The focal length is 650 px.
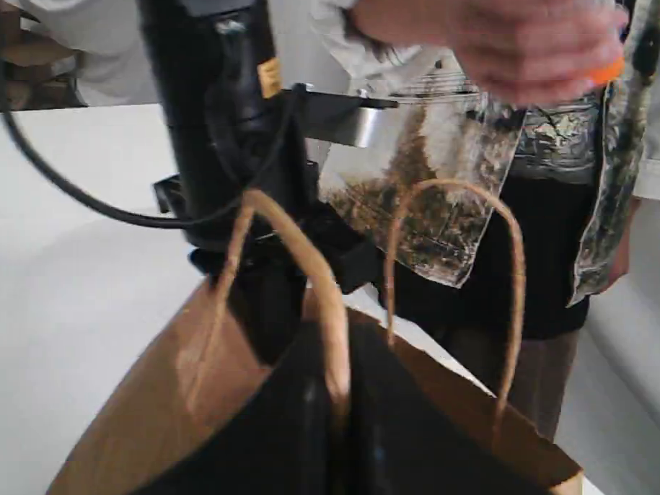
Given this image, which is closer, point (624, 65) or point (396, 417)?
point (396, 417)

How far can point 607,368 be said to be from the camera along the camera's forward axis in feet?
3.340

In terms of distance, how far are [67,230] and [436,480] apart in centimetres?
73.5

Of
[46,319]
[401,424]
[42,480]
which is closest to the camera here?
[401,424]

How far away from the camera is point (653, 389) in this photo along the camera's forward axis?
0.983 m

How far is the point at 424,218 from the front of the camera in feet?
2.296

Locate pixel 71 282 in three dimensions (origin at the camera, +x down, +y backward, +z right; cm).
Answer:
(3.5, -66.9, -25.9)

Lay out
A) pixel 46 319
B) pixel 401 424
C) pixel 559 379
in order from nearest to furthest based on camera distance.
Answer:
pixel 401 424 → pixel 46 319 → pixel 559 379

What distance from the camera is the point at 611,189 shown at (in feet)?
2.354

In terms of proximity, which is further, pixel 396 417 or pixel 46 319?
pixel 46 319

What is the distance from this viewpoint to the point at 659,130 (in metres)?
0.798

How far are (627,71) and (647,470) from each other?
0.636 m

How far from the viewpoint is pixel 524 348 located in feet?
2.608

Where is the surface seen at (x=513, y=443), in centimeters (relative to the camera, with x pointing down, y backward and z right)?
(8.3, -28.4, 7.8)

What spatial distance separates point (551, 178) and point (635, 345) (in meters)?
0.425

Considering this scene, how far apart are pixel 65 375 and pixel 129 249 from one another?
19.1 cm

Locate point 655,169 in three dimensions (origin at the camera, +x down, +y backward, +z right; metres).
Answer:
(-0.098, -0.820, 0.406)

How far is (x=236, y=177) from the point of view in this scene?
307 mm

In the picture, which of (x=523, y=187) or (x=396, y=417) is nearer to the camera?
(x=396, y=417)

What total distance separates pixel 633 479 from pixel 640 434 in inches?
2.78

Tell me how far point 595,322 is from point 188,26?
2.953 ft

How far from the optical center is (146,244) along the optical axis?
744mm

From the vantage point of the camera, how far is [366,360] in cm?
10.1
